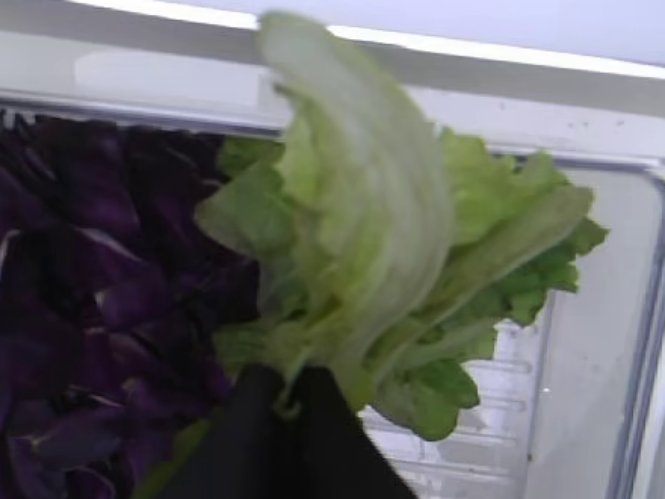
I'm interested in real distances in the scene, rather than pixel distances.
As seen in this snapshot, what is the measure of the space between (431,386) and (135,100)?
4.40 inches

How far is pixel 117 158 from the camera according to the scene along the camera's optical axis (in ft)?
0.55

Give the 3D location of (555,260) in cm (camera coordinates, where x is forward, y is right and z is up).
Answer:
(18.2, 5.3, -0.3)

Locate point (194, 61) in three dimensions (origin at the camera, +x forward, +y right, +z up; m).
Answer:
(0.194, -0.037, 0.050)

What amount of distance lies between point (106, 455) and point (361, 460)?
0.433 ft

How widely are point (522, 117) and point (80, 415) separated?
142mm

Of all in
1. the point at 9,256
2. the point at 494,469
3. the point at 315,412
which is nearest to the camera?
the point at 315,412

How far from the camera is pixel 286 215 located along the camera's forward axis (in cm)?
17.2

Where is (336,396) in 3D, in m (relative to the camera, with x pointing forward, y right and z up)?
(0.105, 0.000, -0.021)

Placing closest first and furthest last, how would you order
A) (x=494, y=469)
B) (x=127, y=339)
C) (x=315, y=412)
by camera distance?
(x=315, y=412) → (x=127, y=339) → (x=494, y=469)

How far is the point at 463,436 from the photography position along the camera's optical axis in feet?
0.70

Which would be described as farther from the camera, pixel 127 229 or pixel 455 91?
pixel 455 91

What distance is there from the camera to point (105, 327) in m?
0.19

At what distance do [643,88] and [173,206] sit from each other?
0.12 meters

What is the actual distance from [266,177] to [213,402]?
6.7 cm

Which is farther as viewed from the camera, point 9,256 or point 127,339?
point 127,339

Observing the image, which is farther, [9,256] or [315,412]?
[9,256]

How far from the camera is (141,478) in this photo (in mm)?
203

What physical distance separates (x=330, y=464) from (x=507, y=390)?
5.23 inches

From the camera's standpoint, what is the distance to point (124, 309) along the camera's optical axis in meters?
0.19

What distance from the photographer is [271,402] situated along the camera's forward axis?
103 mm

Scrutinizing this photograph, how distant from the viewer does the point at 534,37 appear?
0.633ft

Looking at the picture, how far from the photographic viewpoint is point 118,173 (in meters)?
0.17
